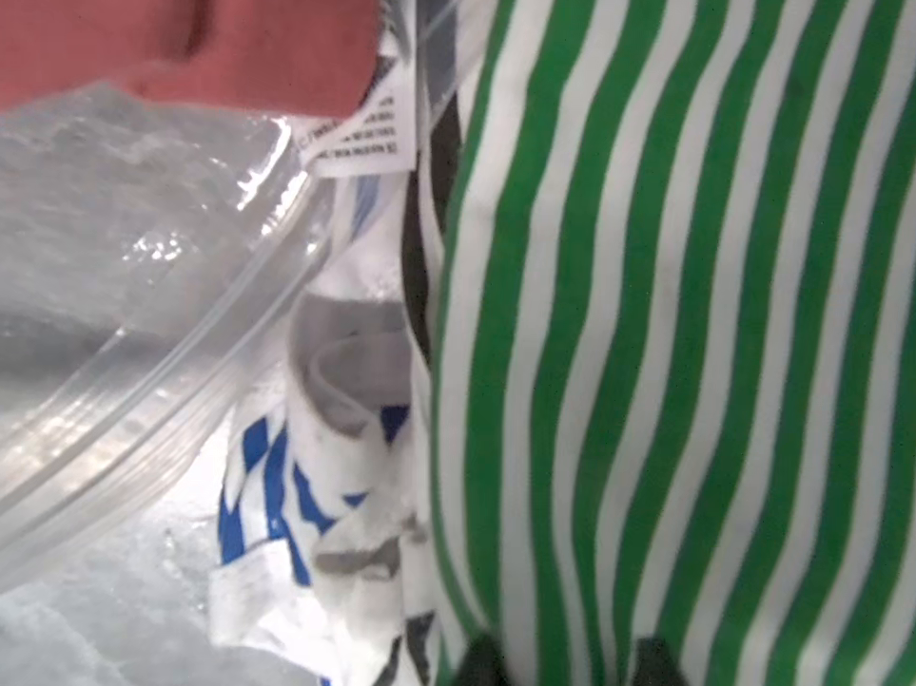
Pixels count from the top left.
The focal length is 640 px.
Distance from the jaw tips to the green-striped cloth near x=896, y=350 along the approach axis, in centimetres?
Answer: 5.2 cm
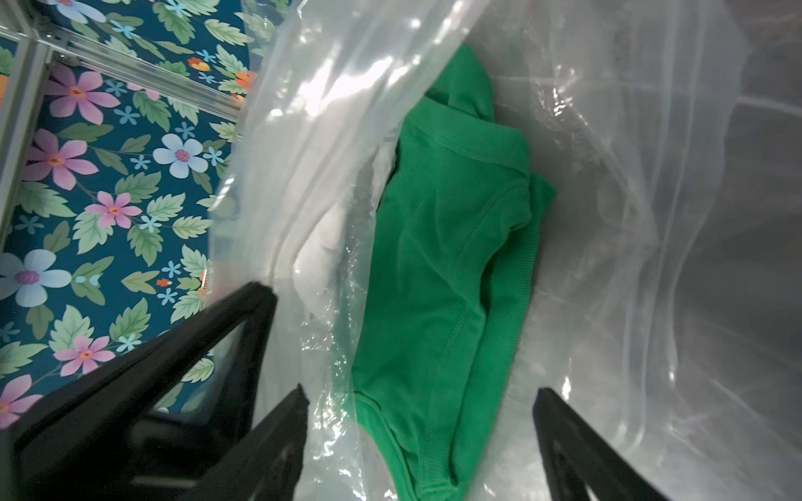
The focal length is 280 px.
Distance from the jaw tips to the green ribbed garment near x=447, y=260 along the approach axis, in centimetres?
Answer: 9.7 cm
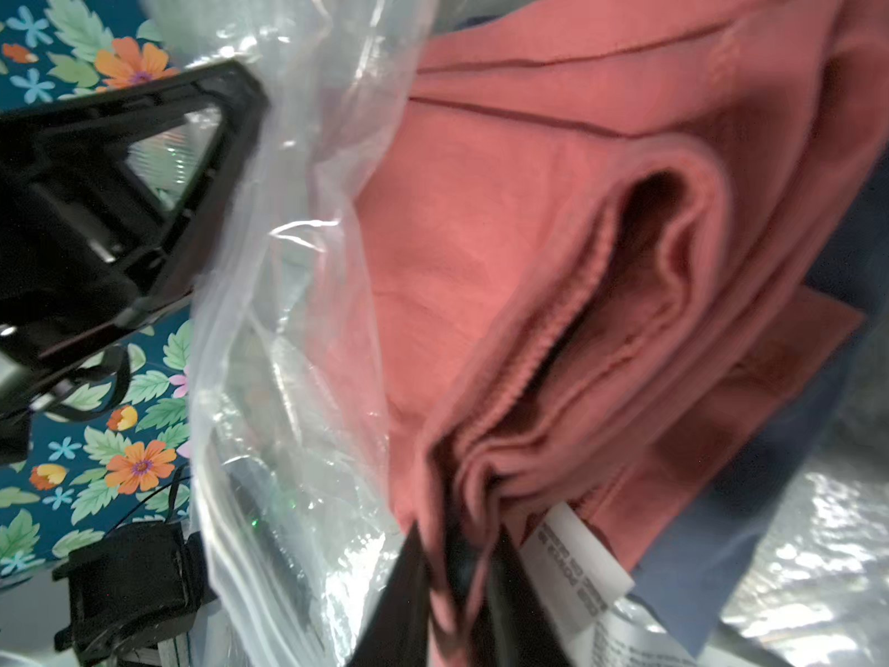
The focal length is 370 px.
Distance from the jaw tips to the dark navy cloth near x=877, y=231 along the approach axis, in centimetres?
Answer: 2.2 cm
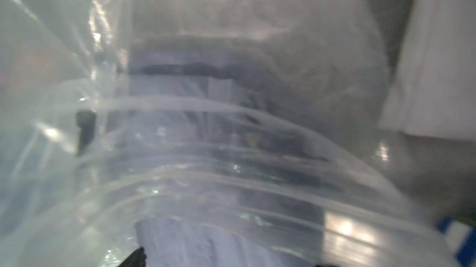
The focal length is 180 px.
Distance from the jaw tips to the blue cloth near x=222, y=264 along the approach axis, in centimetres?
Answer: 2.5 cm
